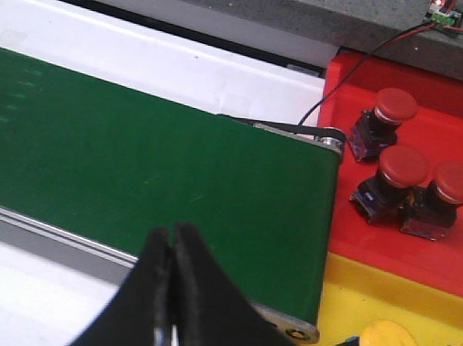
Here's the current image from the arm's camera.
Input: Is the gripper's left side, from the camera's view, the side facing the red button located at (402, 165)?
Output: No.
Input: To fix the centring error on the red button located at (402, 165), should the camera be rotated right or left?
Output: Right.
